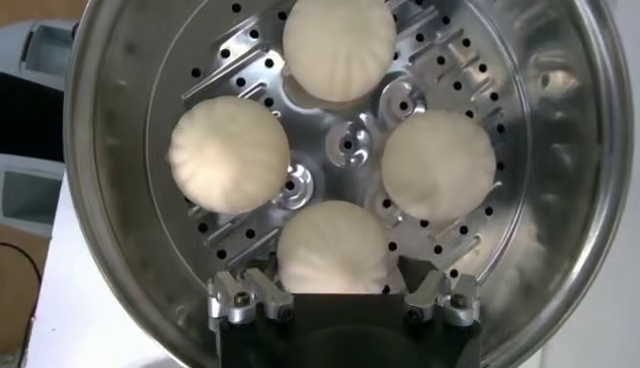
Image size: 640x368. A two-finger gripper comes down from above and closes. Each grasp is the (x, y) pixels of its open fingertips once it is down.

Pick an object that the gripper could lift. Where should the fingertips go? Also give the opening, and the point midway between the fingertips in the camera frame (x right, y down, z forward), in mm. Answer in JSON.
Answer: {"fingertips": [[211, 221], [256, 92]], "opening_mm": 90, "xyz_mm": [-59, -19, 216]}

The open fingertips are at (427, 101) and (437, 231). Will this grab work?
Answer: Yes

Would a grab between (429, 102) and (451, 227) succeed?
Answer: Yes

